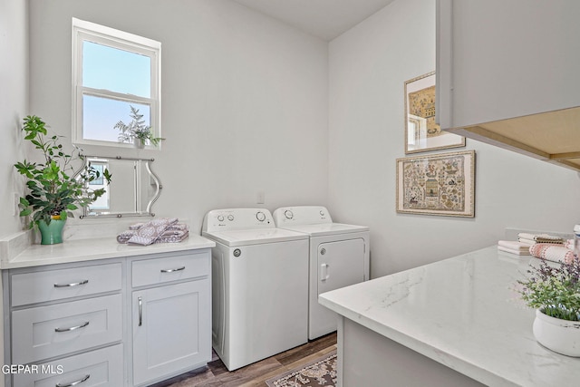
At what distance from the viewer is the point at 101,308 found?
151 centimetres

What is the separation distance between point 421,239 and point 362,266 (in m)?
0.57

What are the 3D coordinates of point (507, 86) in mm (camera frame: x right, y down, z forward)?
(306, -150, 390)

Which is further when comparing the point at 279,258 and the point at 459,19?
the point at 279,258

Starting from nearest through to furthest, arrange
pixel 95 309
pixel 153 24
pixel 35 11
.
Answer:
pixel 95 309
pixel 35 11
pixel 153 24

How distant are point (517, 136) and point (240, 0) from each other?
2692 millimetres

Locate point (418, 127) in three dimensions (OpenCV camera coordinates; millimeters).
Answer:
(1088, -561, 2352)

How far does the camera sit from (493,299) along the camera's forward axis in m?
0.87

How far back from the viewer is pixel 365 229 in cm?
255

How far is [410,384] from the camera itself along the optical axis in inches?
26.9

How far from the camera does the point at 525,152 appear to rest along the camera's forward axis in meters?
0.81

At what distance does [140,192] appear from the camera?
2.13 metres

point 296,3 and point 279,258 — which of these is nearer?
point 279,258

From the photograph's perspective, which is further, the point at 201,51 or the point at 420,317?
the point at 201,51

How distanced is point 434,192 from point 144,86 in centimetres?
251

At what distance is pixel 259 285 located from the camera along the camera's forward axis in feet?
6.52

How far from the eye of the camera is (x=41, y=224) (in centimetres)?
167

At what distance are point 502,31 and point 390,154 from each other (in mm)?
2273

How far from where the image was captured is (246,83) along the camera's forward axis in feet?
8.64

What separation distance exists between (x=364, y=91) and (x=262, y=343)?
2.45m

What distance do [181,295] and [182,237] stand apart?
37 centimetres

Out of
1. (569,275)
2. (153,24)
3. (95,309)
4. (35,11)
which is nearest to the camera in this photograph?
(569,275)

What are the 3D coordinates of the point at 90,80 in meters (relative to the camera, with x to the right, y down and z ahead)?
(-1.46, -0.83, 2.02)
